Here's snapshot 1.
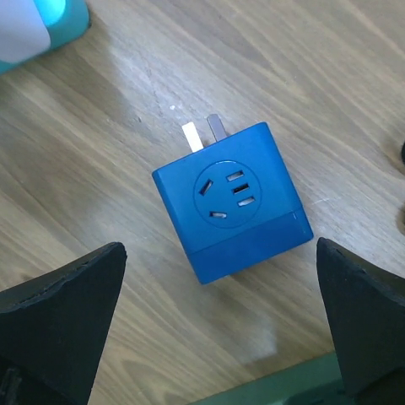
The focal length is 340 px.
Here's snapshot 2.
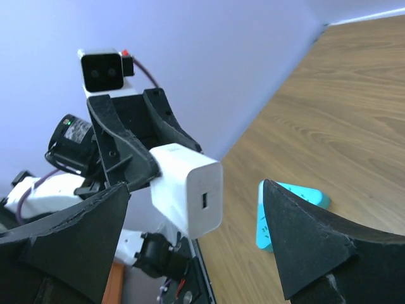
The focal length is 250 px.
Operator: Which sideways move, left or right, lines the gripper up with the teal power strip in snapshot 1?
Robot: left
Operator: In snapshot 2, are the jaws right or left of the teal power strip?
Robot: left
